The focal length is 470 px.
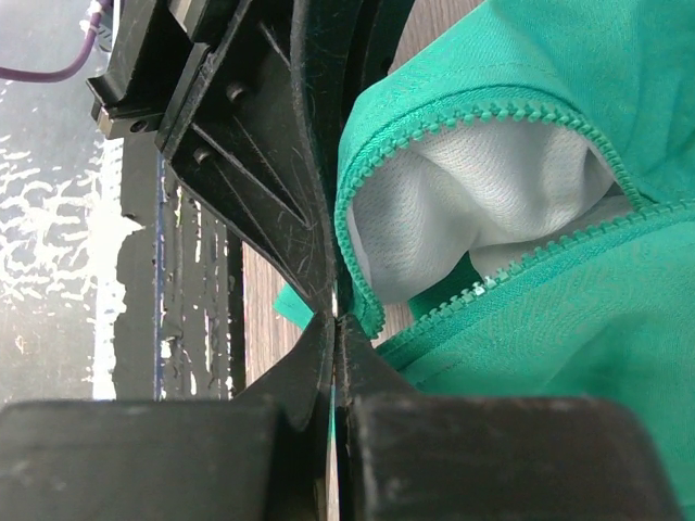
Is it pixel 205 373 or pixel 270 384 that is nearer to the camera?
pixel 270 384

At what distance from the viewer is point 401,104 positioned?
0.331 feet

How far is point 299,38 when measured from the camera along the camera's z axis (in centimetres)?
11.0

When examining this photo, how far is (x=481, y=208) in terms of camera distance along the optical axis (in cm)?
13.3

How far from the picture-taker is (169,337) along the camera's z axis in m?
0.309

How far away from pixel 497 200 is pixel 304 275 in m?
0.068

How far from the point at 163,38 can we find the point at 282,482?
12.6 centimetres

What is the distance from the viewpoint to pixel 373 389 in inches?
3.35

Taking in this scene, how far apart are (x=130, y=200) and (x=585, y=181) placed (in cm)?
31.9

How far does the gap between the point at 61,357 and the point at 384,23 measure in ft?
1.150

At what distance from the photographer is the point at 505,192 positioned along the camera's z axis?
126 millimetres

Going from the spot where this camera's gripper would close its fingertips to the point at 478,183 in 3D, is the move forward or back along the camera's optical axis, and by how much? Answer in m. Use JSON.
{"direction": "back", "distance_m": 0.026}

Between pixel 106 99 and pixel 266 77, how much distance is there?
49mm

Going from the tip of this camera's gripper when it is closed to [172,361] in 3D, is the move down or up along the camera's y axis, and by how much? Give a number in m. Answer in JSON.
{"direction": "down", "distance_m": 0.047}

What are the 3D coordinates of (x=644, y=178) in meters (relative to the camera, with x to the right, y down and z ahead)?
(0.098, -0.027, 0.156)

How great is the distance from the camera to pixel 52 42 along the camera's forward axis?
0.450m

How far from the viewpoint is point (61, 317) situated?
0.364 metres

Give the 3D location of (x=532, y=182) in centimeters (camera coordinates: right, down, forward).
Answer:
(5.0, -2.1, 12.7)

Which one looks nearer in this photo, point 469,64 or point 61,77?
point 469,64

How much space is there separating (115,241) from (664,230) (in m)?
0.348

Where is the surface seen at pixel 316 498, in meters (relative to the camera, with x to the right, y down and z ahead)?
(-0.004, 0.033, 0.063)

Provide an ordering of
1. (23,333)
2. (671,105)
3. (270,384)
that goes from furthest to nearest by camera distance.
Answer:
(23,333) > (671,105) > (270,384)

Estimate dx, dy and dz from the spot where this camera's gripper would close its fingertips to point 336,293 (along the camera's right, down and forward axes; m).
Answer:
(0.001, -0.009, 0.001)

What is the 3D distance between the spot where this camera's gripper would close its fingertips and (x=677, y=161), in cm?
12.6

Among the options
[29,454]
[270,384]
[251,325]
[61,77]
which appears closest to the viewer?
[29,454]

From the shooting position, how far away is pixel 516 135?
11.6cm

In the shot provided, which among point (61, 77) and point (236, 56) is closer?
point (236, 56)
